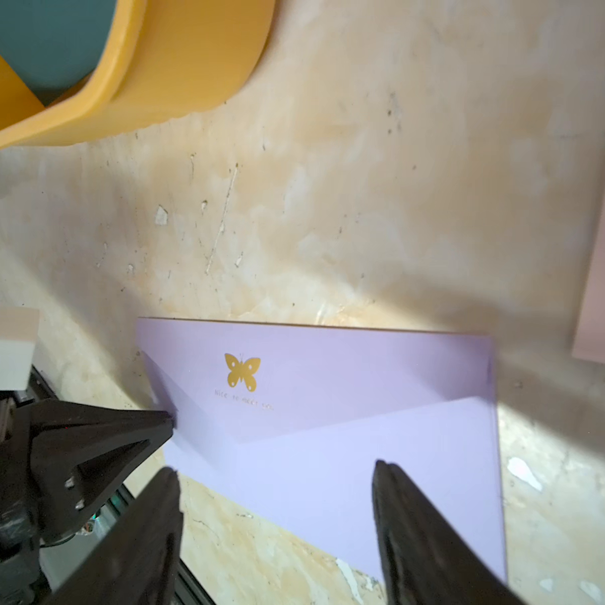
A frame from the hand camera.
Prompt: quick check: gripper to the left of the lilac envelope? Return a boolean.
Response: True

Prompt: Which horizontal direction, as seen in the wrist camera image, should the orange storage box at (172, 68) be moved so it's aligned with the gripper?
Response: Right.

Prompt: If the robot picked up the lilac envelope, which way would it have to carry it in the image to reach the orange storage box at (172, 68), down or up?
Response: Up.

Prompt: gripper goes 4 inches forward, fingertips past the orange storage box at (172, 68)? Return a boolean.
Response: True

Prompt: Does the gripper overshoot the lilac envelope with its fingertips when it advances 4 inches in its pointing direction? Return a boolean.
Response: True

